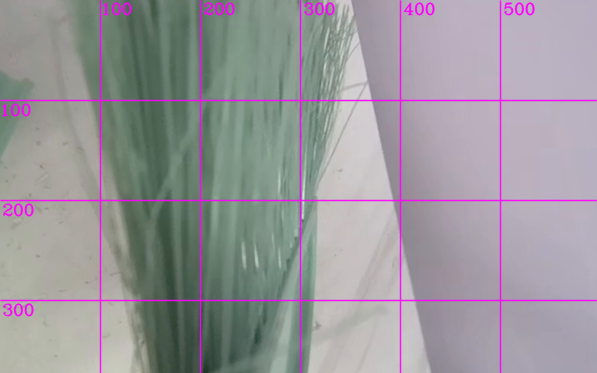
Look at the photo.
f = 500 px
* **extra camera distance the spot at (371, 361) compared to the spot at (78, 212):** 21.7 centimetres
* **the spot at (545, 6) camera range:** 53.2 centimetres
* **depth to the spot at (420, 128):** 61.9 centimetres
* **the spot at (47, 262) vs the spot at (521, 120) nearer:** the spot at (47, 262)
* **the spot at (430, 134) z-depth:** 61.3 centimetres
